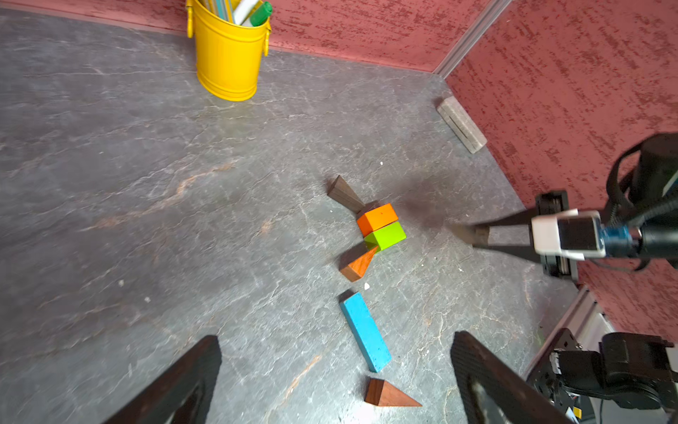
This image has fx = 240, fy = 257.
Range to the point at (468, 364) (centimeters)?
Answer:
8
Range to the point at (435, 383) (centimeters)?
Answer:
34
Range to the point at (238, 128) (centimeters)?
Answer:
37
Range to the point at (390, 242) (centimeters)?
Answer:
38
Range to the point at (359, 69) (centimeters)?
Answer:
60
